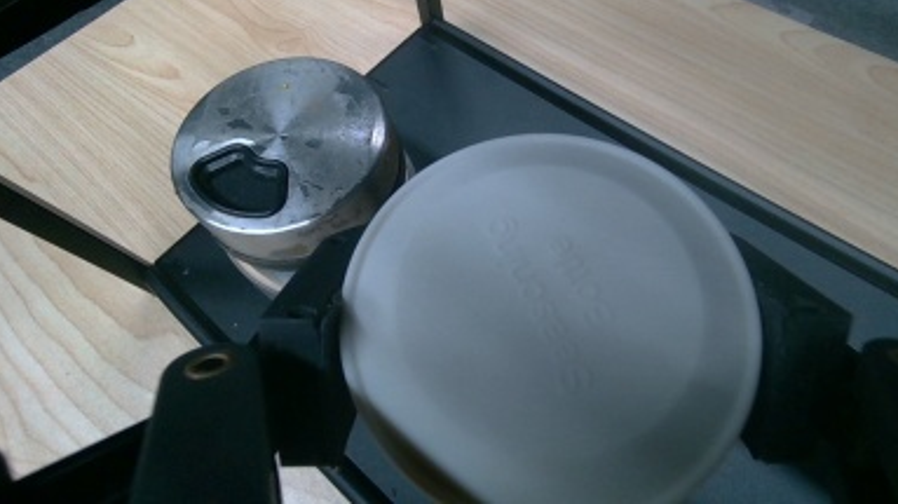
Input: From the camera's view, is the claim 'the metal shaker lid at pixel (284, 160) is not right of the white lid at pixel (552, 324)' mistaken?
Output: no
Input: If this image were shown on a transparent display and viewed from its front, is the white lid at pixel (552, 324) to the left or right of the metal shaker lid at pixel (284, 160)?
Output: right
Input: A rangefinder aimed at the metal shaker lid at pixel (284, 160) accidentally measured the white lid at pixel (552, 324) instead. Is the resulting reading for the metal shaker lid at pixel (284, 160) too high or too low?
Output: too low
Input: Reading the photo as a north-up map, which of the metal shaker lid at pixel (284, 160) or the white lid at pixel (552, 324) would you reach first when walking in from its northern edge?
Output: the metal shaker lid
